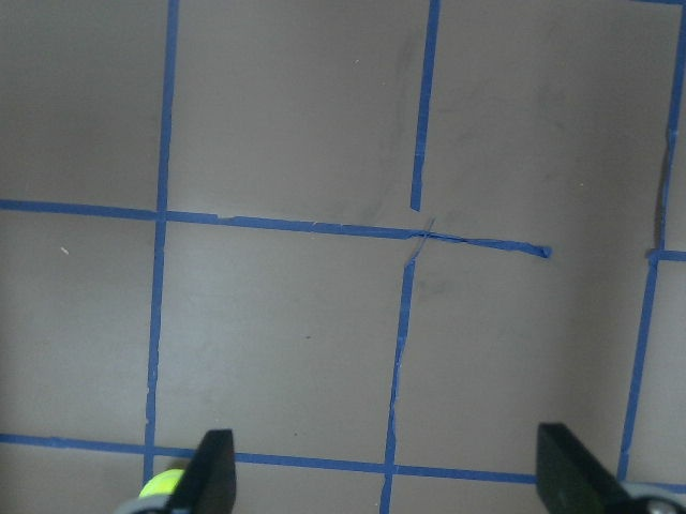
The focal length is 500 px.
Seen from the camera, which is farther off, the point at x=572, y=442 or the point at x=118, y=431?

point at x=118, y=431

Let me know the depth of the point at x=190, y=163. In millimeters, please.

478

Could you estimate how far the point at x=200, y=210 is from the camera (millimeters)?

483

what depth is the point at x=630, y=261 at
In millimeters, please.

486

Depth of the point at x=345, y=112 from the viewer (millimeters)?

472

